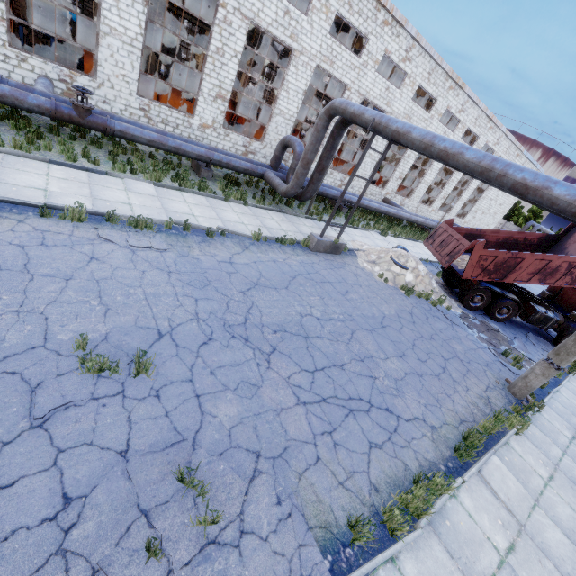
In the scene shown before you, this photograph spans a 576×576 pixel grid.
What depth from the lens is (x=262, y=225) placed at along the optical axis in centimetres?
1206

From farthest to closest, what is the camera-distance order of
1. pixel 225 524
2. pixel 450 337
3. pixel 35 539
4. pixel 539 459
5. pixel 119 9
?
1. pixel 119 9
2. pixel 450 337
3. pixel 539 459
4. pixel 225 524
5. pixel 35 539

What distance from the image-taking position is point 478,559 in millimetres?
4465

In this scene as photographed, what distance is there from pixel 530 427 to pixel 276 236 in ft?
33.1

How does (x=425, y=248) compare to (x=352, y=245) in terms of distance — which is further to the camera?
(x=425, y=248)

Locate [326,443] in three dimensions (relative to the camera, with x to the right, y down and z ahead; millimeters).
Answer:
(666, 2702, 5012)

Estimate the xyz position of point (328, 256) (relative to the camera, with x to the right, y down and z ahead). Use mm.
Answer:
(1701, -1319, 12234)

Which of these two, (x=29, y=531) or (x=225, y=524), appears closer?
(x=29, y=531)

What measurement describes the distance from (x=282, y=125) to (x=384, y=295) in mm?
13498

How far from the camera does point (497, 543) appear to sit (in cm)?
481

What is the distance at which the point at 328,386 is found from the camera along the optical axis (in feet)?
20.1

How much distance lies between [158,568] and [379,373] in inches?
221

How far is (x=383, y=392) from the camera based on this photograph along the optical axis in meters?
6.69

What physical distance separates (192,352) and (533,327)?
1942cm

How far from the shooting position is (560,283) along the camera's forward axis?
1288 cm

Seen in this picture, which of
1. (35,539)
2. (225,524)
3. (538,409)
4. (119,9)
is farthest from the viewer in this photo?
(119,9)

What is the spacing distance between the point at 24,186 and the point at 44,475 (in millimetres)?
7533

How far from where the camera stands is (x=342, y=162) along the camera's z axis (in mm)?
26516

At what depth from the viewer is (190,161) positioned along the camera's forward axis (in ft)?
49.4

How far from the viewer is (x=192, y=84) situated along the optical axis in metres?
29.9

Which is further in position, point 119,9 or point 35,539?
point 119,9

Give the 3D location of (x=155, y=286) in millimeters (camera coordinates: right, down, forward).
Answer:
(-2964, -30, 6430)

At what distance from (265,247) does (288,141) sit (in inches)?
302
